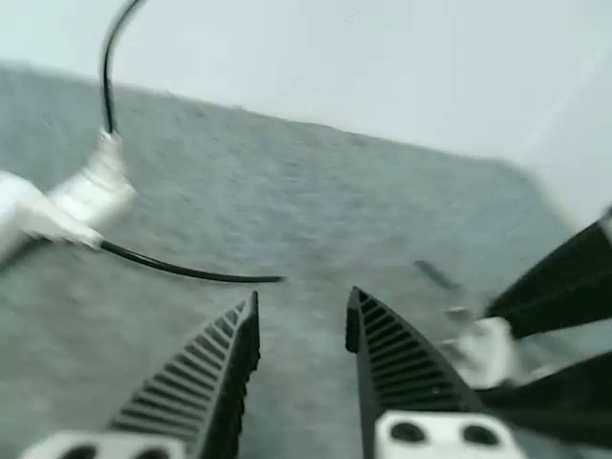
Q1. Has the point at (372, 330) got more than 3 inches of space between it and the camera?
A1. yes

Q2. Has the point at (103, 204) got more than 20 inches of space between it and the camera?
A2. no

Q3. Has the point at (9, 426) got more than 10 inches of space between it and the camera?
A3. no

Q4. Has the point at (564, 342) got more than 20 inches of space between it and the camera?
A4. no

Q5. Has the point at (452, 159) got more than 60 inches of space between it and the camera?
A5. no

Q6. Has the point at (312, 422) got more than 17 inches of space between it and the camera?
A6. no

Q7. Give the depth of the point at (166, 253) relative to the camera. Give it in inches. Digits only.
A7. 11.0

Q8. Can you estimate how far the point at (372, 330) is from the point at (103, 204) in inches? Digits only.
A8. 8.1

